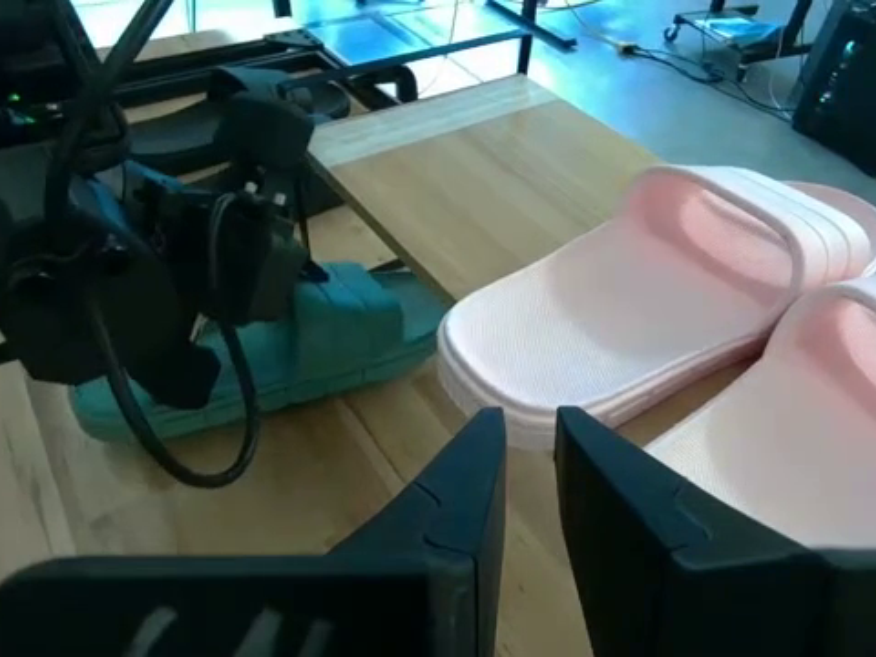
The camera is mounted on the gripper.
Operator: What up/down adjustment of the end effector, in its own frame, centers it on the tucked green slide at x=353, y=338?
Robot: Move the gripper 8.7 centimetres down.
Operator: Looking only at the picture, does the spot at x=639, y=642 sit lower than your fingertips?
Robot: Yes.
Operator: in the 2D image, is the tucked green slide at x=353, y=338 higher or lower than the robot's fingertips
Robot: The tucked green slide at x=353, y=338 is higher in the 2D image.
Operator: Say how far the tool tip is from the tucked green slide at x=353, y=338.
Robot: It's 30.1 centimetres.
